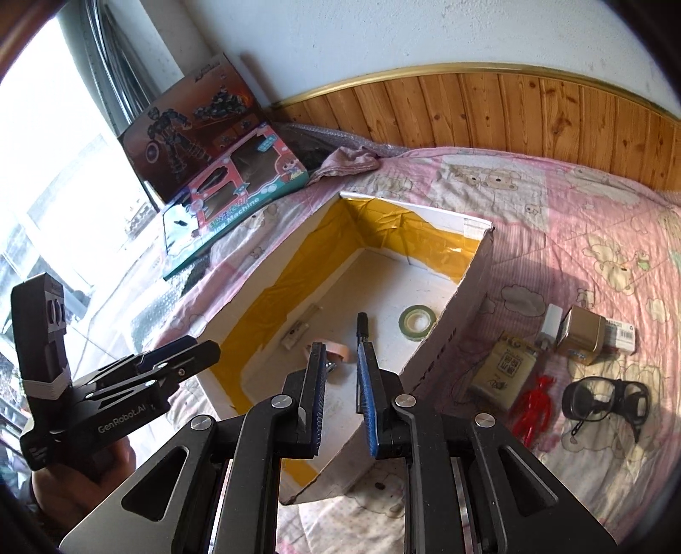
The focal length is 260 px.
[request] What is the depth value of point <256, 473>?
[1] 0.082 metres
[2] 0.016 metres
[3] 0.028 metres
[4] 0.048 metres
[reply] 4
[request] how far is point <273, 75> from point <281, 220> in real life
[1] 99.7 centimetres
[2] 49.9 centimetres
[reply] 2
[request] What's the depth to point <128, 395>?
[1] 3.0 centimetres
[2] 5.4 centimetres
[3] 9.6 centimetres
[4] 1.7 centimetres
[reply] 3
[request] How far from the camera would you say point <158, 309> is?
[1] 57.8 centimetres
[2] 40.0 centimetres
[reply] 1
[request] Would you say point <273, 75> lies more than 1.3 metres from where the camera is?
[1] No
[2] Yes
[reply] 1
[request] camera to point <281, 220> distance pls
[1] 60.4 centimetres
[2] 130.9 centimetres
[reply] 1
